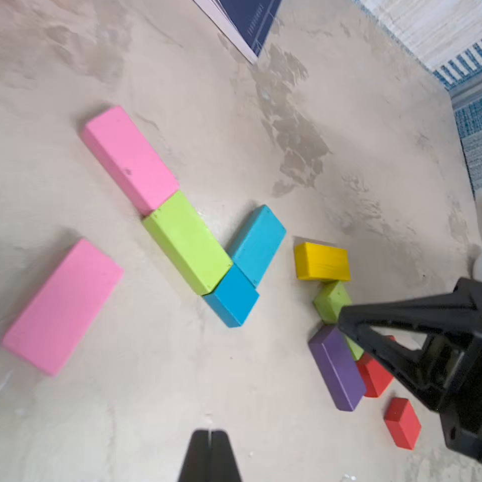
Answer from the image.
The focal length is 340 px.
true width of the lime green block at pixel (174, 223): 3.0 centimetres
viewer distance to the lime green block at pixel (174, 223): 20.7 centimetres
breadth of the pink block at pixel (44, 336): 2.8 centimetres
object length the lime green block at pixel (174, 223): 5.8 centimetres
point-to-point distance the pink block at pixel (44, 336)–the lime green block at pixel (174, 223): 9.3 centimetres
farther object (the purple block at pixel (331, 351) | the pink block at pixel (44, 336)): the purple block
